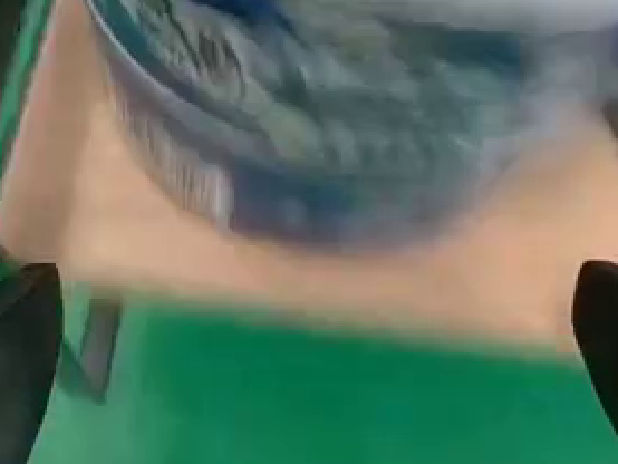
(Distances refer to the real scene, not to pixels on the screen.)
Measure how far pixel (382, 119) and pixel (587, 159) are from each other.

5.4 centimeters.

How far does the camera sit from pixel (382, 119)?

10.3 centimeters.

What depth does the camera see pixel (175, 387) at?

26.0 centimeters.

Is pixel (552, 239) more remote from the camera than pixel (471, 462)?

No.

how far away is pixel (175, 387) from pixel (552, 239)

16.7 centimeters.

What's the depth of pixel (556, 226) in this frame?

13.2 centimeters.

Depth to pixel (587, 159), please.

13.7 centimeters.

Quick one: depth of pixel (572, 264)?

12.9 centimeters.

